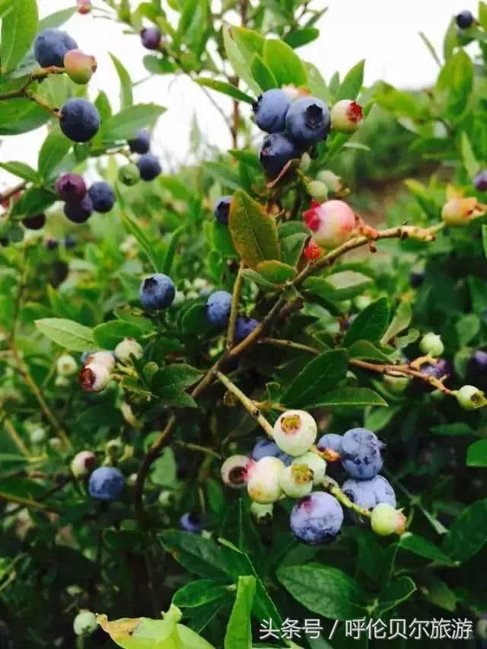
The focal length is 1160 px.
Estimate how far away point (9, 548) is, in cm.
48.1
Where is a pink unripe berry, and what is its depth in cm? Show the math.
Position in the image: (330, 222)
Edge pixels: (303, 212), (352, 231)
Apparent size = √((352 - 303)² + (231 - 212)²) = 53 px
Actual size ≈ 1.5 cm
Distance = focal length · actual size / apparent size = 1160 · 1.5 / 53 = 32.8 cm
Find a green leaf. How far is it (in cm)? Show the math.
Position in the image: (205, 555)
Edge pixels: (159, 538), (254, 573)
Apparent size = √((254 - 159)² + (573 - 538)²) = 101 px
Actual size ≈ 3.3 cm
Distance = focal length · actual size / apparent size = 1160 · 3.3 / 101 = 37.9 cm
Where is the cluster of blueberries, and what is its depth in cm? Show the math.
Position in the image: (308, 472)
Edge pixels: (232, 455), (395, 501)
Apparent size = √((395 - 232)² + (501 - 455)²) = 169 px
Actual size ≈ 4.7 cm
Distance = focal length · actual size / apparent size = 1160 · 4.7 / 169 = 32.3 cm
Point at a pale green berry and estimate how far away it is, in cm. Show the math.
Position in the image: (265, 480)
Edge pixels: (261, 503), (269, 456)
Apparent size = √((269 - 261)² + (503 - 456)²) = 48 px
Actual size ≈ 1.3 cm
Distance = focal length · actual size / apparent size = 1160 · 1.3 / 48 = 31.4 cm
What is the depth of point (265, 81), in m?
0.387
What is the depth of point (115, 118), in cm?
44.7
